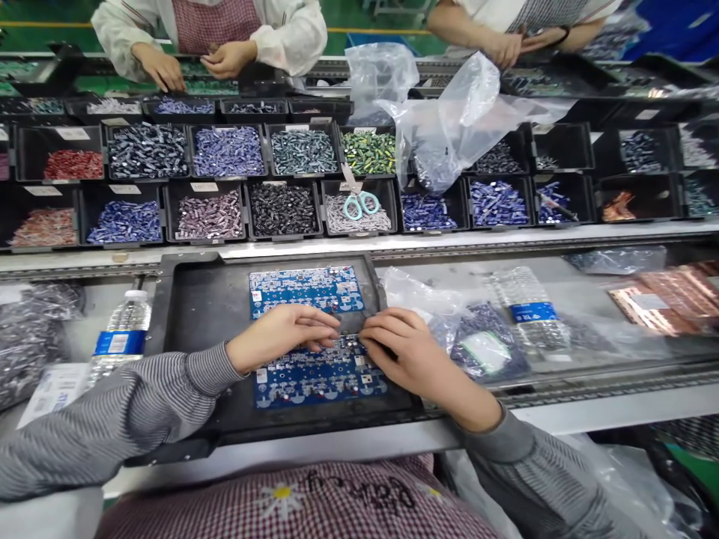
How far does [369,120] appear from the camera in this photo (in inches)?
21.26

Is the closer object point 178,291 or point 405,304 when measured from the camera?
point 178,291

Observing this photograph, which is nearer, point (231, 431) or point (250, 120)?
point (231, 431)

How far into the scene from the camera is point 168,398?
15.4 cm

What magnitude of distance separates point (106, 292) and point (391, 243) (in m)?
0.546

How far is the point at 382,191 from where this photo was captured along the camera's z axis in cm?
44.8

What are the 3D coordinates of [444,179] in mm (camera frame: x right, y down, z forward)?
(132, -197, 436)

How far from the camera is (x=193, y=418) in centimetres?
16.5

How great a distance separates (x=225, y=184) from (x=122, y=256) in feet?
0.741

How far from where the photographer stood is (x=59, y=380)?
0.257 m

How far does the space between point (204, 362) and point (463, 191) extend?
508mm

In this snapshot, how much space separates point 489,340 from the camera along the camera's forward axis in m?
0.445

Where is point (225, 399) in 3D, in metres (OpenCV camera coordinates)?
(-0.157, 0.205, 0.252)

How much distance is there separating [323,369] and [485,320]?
317 mm

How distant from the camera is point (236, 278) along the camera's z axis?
32.6cm

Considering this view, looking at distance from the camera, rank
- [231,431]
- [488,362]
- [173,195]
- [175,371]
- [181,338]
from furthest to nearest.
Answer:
[488,362] → [173,195] → [181,338] → [231,431] → [175,371]

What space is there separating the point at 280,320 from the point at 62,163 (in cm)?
50.7

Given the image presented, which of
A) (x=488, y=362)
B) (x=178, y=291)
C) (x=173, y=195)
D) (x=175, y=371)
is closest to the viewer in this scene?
(x=175, y=371)

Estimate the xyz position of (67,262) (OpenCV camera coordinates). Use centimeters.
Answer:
(-44.3, -1.5, 27.0)

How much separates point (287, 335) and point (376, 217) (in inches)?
12.24

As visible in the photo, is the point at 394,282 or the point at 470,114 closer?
the point at 470,114

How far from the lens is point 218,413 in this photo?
243mm

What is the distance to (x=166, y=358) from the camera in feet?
0.580
